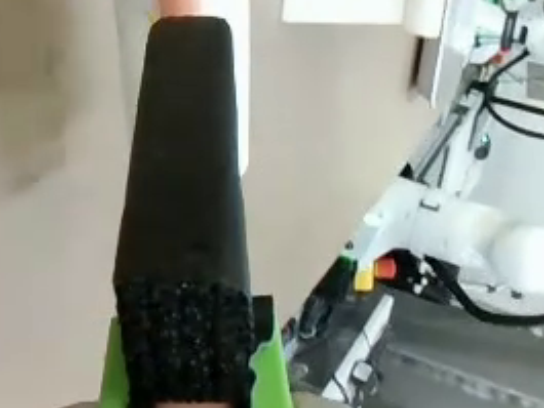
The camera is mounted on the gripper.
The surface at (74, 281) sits 13.5 inches from the camera.
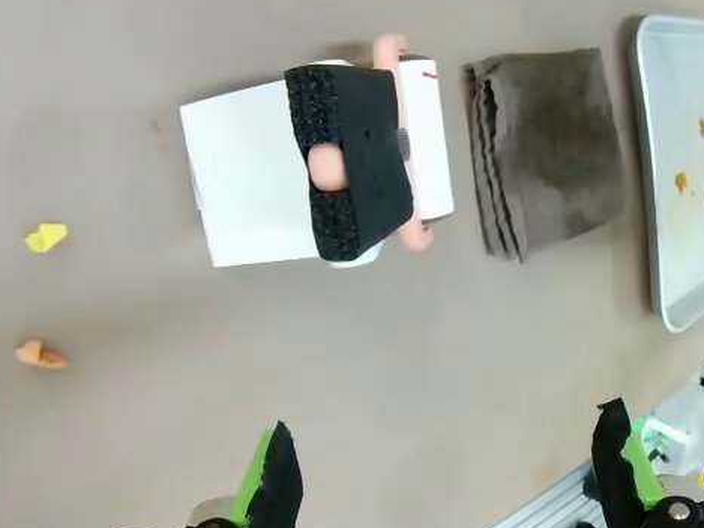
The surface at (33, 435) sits 11.8 inches from the camera.
